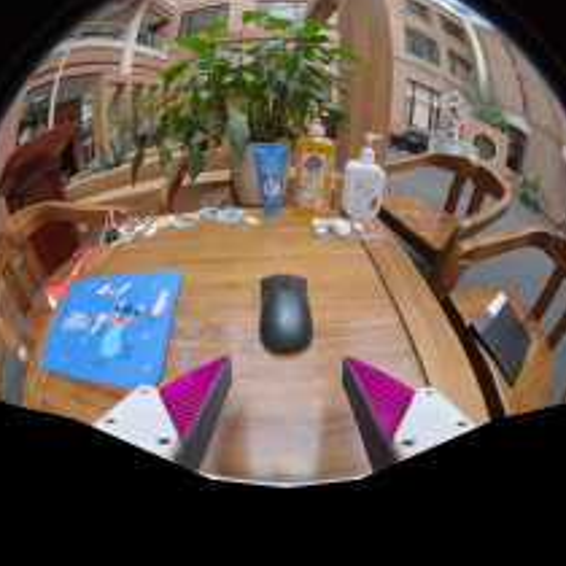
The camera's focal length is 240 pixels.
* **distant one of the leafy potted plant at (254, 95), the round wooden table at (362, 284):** The leafy potted plant.
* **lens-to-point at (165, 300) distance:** 310 mm.
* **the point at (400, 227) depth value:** 904 mm.
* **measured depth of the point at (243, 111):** 680 mm.
